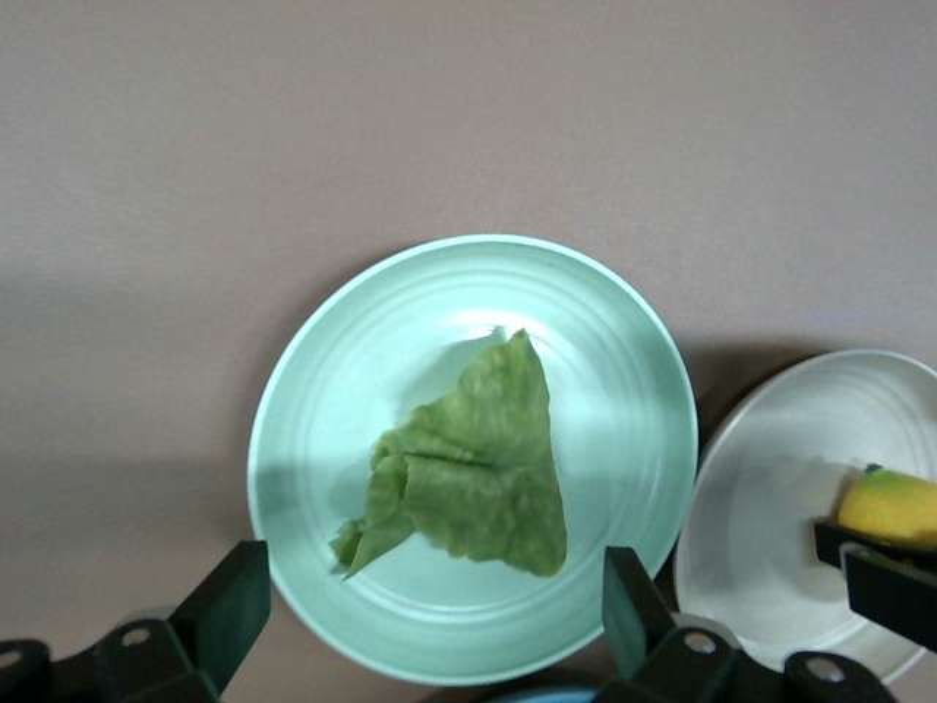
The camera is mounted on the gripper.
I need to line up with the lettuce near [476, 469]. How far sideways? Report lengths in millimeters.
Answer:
12 mm right
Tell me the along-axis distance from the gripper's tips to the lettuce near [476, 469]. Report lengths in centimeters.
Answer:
8.2 cm
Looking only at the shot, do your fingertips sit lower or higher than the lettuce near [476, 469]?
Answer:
lower
